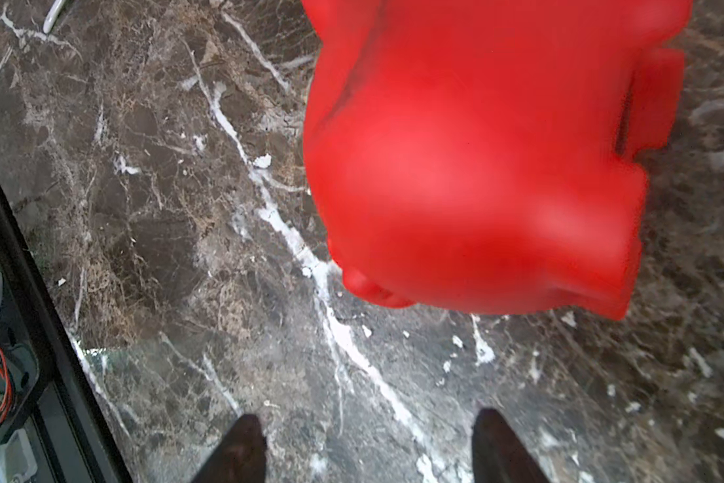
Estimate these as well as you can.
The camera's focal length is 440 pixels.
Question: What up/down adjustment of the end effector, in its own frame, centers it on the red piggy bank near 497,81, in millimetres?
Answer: up: 66 mm

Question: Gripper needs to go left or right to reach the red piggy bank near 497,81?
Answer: right

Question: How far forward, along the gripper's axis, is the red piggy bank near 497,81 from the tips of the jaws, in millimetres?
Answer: approx. 25 mm

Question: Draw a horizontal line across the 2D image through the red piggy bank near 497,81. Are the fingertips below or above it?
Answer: below

